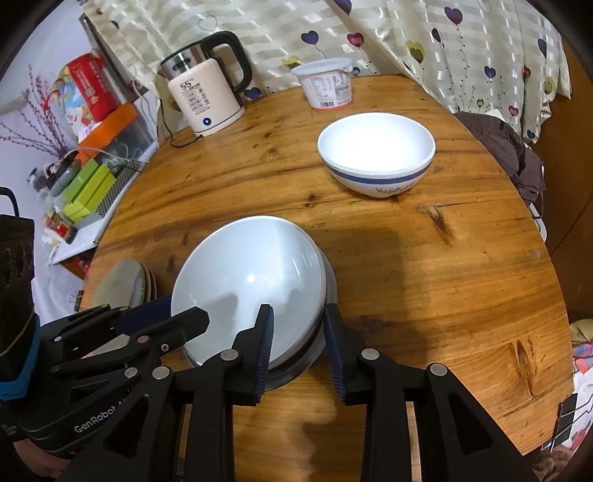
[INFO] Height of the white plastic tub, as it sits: 9.1 centimetres
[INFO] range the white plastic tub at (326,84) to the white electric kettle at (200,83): 27.8 centimetres
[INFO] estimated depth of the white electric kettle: 36.8 centimetres
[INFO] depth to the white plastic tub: 32.0 centimetres
